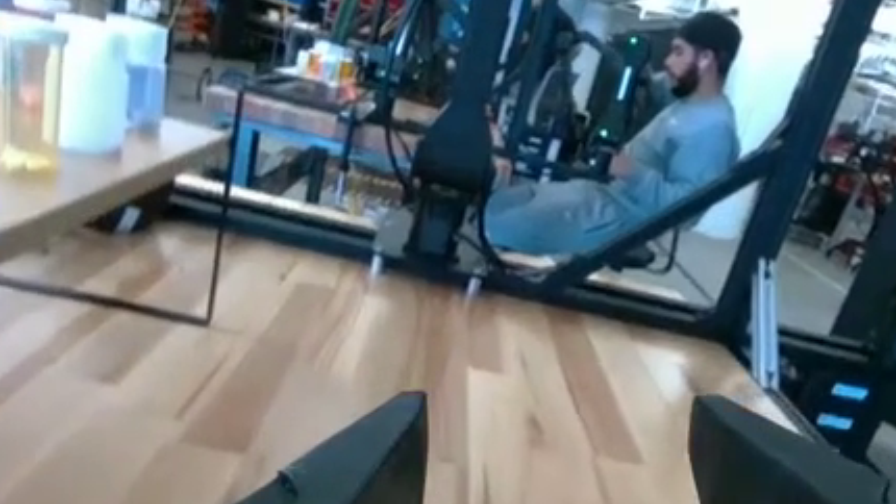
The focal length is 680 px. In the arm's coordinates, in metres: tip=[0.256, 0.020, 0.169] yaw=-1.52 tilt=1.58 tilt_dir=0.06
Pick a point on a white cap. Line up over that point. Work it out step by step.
White cap: at (13, 26)
Spot straight below the gripper: below the picture
Error right in the picture ≈ -0.223 m
Error up in the picture ≈ 0.192 m
Picture right, in the arm's axes = (cos(yaw), sin(yaw)) = (cos(-1.52), sin(-1.52)) = (0.051, -0.999)
Picture up, in the arm's axes = (-sin(yaw), cos(yaw)) = (0.999, 0.051)
Move = error right · picture right + error up · picture up = -0.223 · (0.051, -0.999) + 0.192 · (0.999, 0.051) = (0.180, 0.233) m
New position = tip + move = (0.256, 0.020) + (0.180, 0.233) = (0.436, 0.253) m
Distance to move = √(0.180² + 0.233²) = 0.294 m
Lined up already (within 0.02 m)? 0.294 ≥ 0.02, so no
